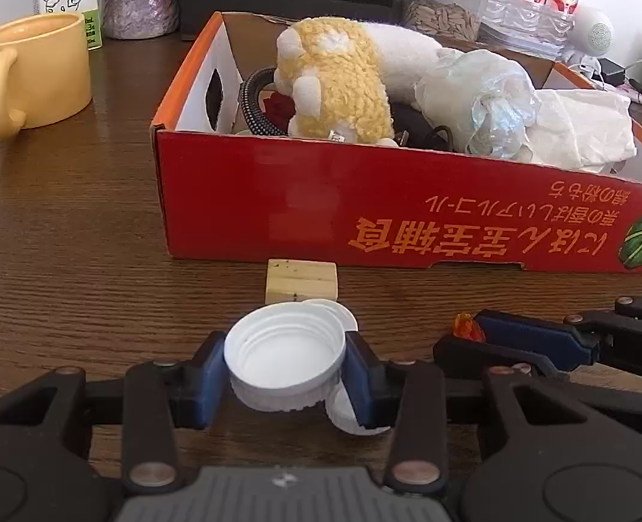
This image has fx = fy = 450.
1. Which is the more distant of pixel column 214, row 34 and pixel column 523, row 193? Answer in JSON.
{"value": "pixel column 214, row 34"}
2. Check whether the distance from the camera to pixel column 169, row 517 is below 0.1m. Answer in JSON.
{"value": true}
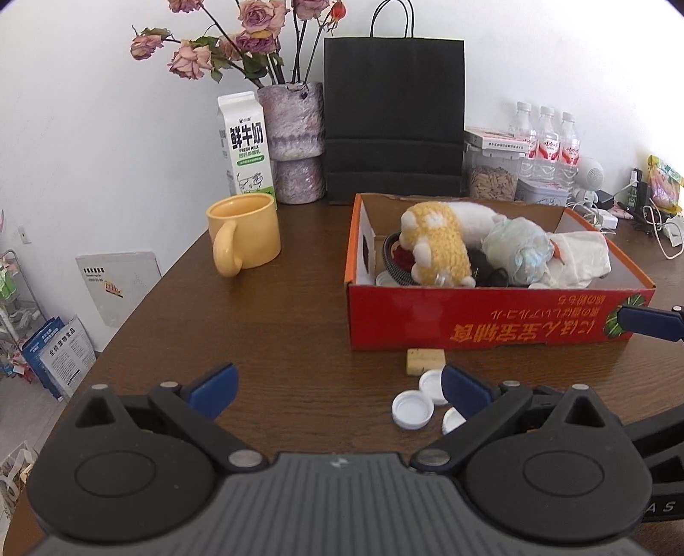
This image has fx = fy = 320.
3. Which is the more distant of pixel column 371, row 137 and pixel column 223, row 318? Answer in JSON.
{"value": "pixel column 371, row 137"}
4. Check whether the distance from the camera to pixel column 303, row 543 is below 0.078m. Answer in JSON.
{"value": true}
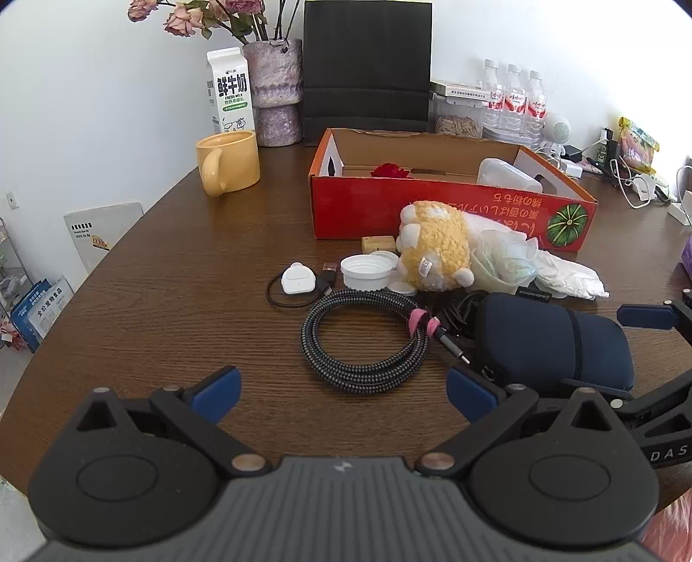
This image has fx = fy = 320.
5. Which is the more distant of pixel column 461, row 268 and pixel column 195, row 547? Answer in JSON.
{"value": "pixel column 461, row 268"}
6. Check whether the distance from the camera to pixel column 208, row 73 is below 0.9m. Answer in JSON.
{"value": true}
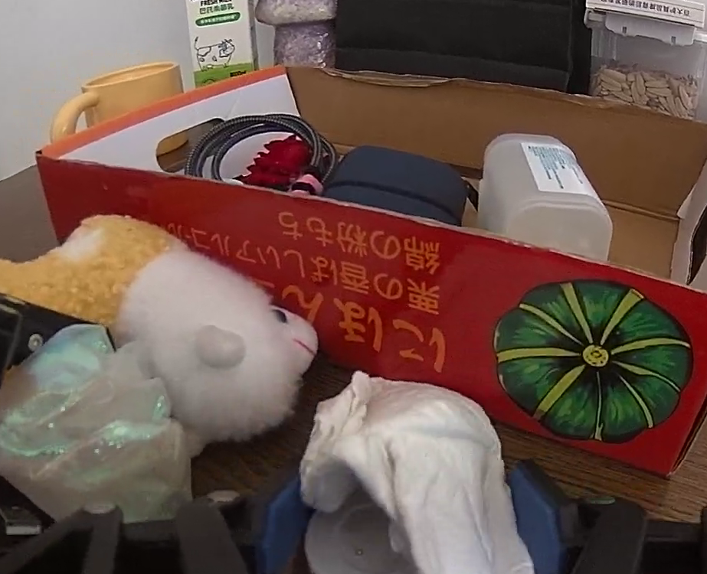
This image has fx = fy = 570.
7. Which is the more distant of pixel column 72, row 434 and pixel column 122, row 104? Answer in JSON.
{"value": "pixel column 122, row 104"}
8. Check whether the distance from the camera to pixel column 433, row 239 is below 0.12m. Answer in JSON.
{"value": false}
